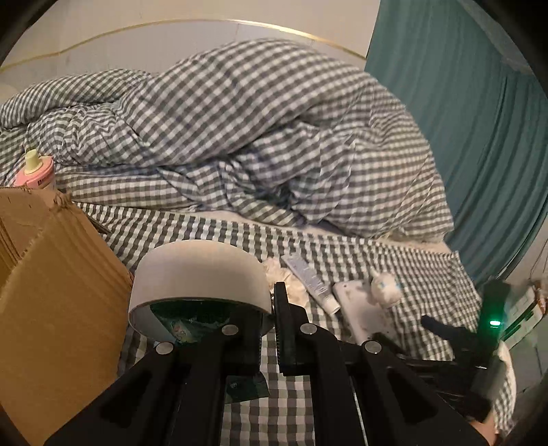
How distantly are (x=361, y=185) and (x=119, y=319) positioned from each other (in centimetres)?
35.9

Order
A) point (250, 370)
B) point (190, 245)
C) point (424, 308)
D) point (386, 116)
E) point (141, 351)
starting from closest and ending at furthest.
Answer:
1. point (250, 370)
2. point (190, 245)
3. point (141, 351)
4. point (424, 308)
5. point (386, 116)

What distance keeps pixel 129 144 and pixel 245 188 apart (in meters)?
0.218

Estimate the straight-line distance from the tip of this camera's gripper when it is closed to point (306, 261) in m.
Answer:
0.199

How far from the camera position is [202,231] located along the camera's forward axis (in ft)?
1.064

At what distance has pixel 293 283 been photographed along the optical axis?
0.855 ft

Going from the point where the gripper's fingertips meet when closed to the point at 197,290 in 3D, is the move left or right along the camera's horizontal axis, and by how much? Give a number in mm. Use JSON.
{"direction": "left", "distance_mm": 29}

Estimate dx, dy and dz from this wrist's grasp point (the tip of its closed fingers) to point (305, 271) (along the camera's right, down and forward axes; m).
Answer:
(0.057, 0.018, 0.173)

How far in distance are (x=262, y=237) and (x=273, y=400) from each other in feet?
0.796

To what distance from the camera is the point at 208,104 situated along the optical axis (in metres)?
0.258

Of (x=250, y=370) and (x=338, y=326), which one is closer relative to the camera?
(x=250, y=370)

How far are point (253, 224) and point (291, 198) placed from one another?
0.255ft

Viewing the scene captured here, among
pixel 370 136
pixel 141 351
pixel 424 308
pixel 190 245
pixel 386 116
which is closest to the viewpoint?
pixel 190 245

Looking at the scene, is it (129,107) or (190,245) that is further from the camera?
(129,107)

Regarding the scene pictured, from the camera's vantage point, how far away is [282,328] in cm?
8.2

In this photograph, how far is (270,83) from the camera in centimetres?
24.6

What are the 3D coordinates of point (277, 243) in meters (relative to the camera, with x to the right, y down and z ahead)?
(0.019, 0.013, 0.342)

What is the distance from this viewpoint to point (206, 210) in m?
0.379

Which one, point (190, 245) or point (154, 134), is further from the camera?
point (154, 134)

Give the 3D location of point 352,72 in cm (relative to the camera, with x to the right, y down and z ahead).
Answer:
(15.8, -29.8, 27.7)

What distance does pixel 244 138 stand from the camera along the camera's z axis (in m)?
0.297

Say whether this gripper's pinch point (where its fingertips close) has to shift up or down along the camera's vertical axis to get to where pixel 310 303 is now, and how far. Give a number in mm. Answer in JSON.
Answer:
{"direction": "down", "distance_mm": 55}

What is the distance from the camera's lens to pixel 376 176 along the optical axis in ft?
1.026

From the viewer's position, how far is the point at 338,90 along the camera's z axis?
270mm

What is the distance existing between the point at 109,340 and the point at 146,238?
0.203 m

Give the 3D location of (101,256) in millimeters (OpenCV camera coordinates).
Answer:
(-127, 17, 126)

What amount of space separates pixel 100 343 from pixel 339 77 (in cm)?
45.1
